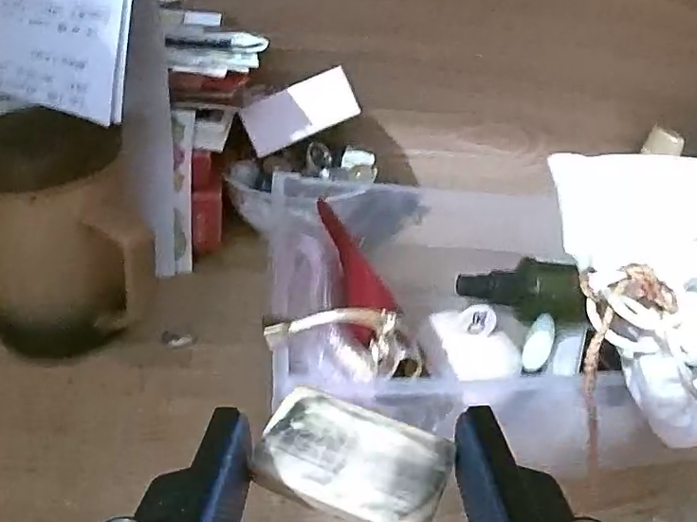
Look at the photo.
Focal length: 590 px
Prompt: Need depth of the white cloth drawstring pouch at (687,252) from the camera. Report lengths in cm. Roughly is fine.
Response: 15 cm.

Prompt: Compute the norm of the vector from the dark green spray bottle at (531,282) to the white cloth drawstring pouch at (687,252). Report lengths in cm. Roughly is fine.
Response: 19 cm.

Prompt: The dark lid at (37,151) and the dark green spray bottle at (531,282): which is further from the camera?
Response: The dark green spray bottle.

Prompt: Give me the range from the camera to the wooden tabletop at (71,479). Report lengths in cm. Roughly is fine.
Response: 23 cm.

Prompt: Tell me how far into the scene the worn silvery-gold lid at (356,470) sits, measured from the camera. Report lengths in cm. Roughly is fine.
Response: 11 cm.

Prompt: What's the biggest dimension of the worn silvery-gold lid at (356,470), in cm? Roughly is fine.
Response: 4 cm.

